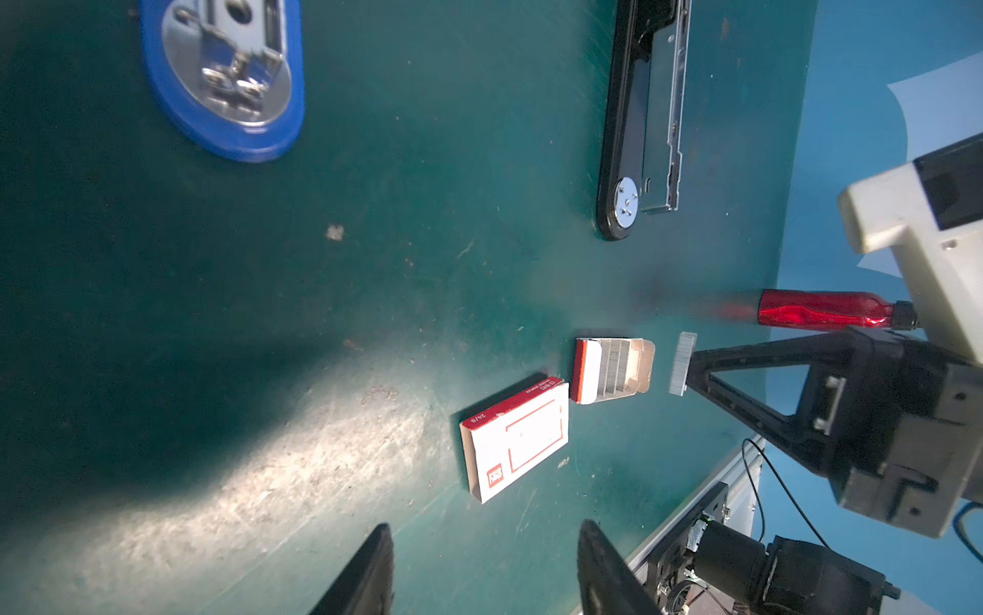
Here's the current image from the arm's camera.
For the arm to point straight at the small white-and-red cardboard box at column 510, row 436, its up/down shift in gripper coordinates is 0.04 metres down.
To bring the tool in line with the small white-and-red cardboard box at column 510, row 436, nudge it right.
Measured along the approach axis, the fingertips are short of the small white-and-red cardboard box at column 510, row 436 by 0.08 metres.
